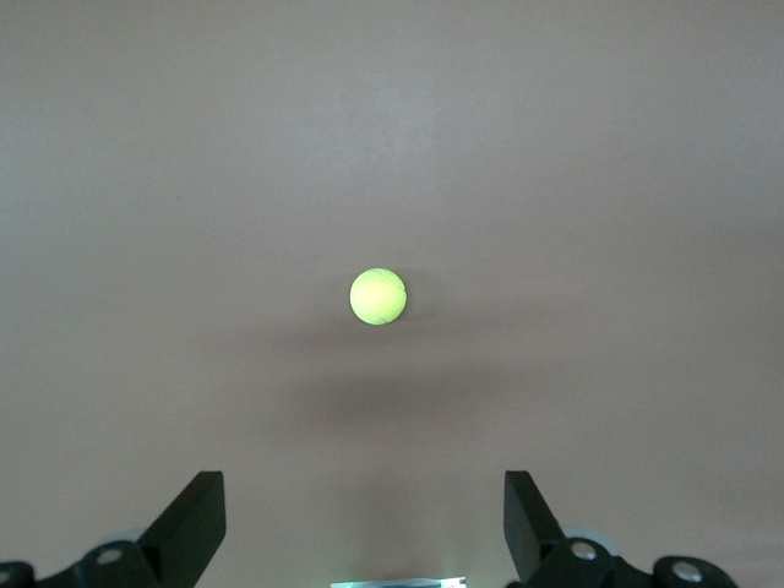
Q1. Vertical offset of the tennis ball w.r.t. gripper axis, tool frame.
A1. up 0.032 m

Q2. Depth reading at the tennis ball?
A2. about 0.538 m

